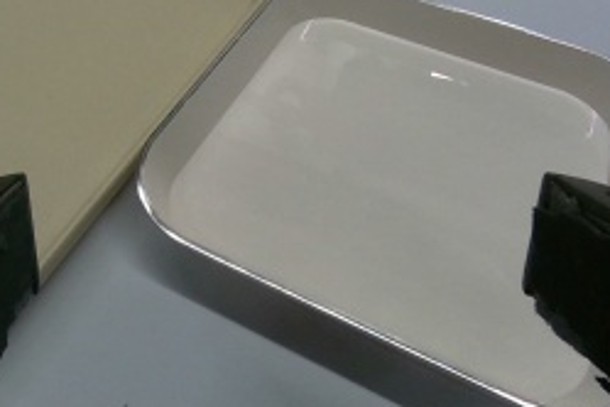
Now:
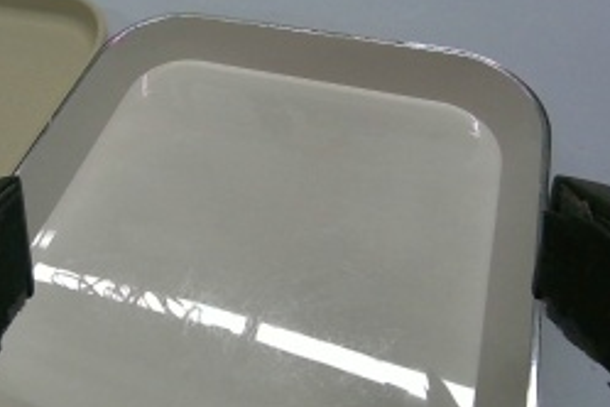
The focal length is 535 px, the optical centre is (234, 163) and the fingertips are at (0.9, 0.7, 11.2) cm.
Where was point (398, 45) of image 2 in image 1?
[531, 33]
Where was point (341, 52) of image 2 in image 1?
[479, 33]
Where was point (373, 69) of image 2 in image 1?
[504, 52]
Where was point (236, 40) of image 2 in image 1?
[387, 9]
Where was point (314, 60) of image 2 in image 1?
[453, 36]
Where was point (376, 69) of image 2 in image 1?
[507, 52]
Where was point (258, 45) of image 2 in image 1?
[405, 16]
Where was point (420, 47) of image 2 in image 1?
[549, 39]
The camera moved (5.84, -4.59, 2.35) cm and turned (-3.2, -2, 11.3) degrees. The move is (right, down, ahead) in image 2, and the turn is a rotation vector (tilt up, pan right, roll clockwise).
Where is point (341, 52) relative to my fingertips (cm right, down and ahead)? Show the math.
Same point in image 1: (479, 33)
Lens distortion: small
Without the rotation = (479, 33) rotated by (3.2, 2, -11.3) degrees = (472, -51)
Shift in x = 472 - 341 = 131 px
Pixels from centre = 472 - 234 = 238 px
Depth = (focal length * move right - pixels from centre * move ahead) / shift = (535 * 5.84 - 238 * 2.35) / 131 = (3124.4 - 559.3) / 131 = 2565.1 / 131 = 19.6 cm
Right of the camera = (x - centre x) * depth / focal length = (341 - 234) * 19.6 / 535 = 3.9 cm
Down from the camera = (y - centre y) * depth / focal length = (52 - 163) * 19.6 / 535 = -4.1 cm
From the fingertips = (right, down, depth) - fingertips = (3.9, -4.1, 19.6) - (0.9, 0.7, 11.2) = (3.0, -4.8, 8.4) cm
Would the fingertips close on that exact spot? no
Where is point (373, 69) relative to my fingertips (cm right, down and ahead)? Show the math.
Same point in image 1: (504, 52)
Lens distortion: small
Without the rotation = (504, 52) rotated by (3.2, 2, -11.3) degrees = (501, -36)
Shift in x = 501 - 373 = 128 px
Pixels from centre = 501 - 234 = 267 px
Depth = (focal length * move right - pixels from centre * move ahead) / shift = (535 * 5.84 - 267 * 2.35) / 128 = (3124.4 - 627.45) / 128 = 2496.95 / 128 = 19.5 cm
Right of the camera = (x - centre x) * depth / focal length = (373 - 234) * 19.5 / 535 = 5.1 cm
Down from the camera = (y - centre y) * depth / focal length = (69 - 163) * 19.5 / 535 = -3.4 cm
From the fingertips = (right, down, depth) - fingertips = (5.1, -3.4, 19.5) - (0.9, 0.7, 11.2) = (4.2, -4.1, 8.3) cm
Would the fingertips close on that exact spot? no
